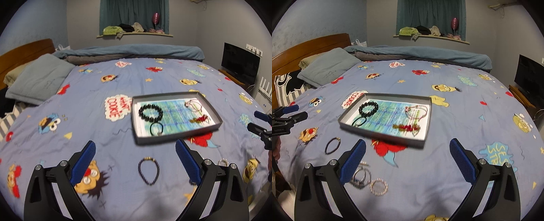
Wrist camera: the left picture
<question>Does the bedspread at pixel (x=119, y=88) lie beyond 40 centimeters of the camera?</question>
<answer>Yes</answer>
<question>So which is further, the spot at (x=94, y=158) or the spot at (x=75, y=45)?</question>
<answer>spot at (x=75, y=45)</answer>
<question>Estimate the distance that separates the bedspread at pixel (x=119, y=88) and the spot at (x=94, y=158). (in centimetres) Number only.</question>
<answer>36.3</answer>
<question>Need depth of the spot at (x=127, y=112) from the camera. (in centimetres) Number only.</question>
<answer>36.5</answer>
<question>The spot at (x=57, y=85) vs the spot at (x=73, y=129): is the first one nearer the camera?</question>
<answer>No</answer>
